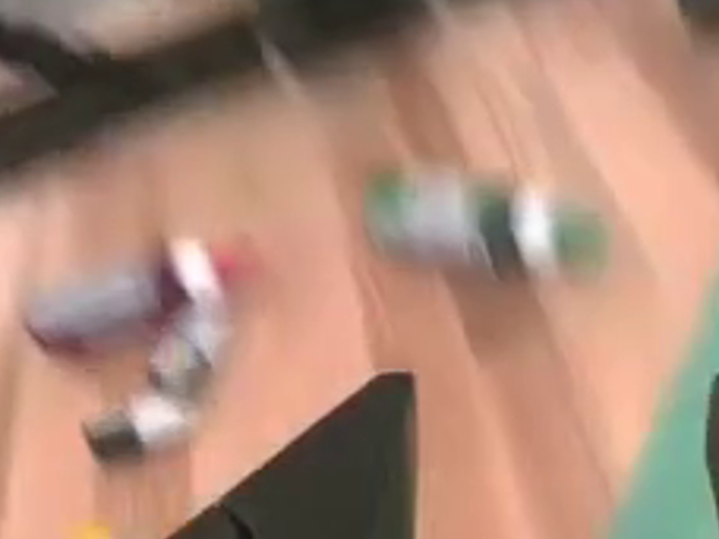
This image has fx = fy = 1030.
The surface at (1,534) is at a depth of 47.0 centimetres.
Depth comparison of the surface at (146,256) and the surface at (121,524): the farther is the surface at (146,256).
The camera sees the surface at (616,423) at a depth of 39.3 centimetres.
Measured from the camera, the surface at (96,307) is 51.4 centimetres away.
The surface at (424,376) lies at a distance from the surface at (190,392) of about 11.3 centimetres.
The scene depth at the surface at (424,376) is 44.5 centimetres.
Judging by eye, the surface at (190,392) is 48.5 centimetres from the camera.
